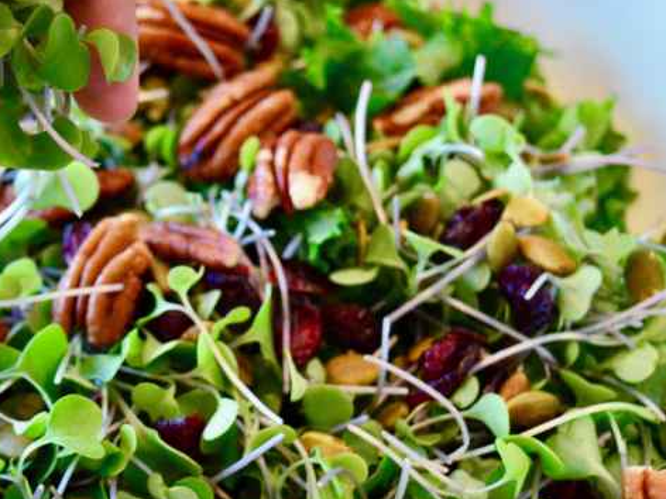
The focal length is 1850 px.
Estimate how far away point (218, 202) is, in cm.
41.1
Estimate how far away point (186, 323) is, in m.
0.380
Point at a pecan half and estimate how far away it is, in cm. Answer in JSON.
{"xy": [106, 268], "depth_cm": 38.2}
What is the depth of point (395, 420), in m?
0.380
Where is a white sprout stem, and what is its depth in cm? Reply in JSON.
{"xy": [21, 299], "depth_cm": 38.5}
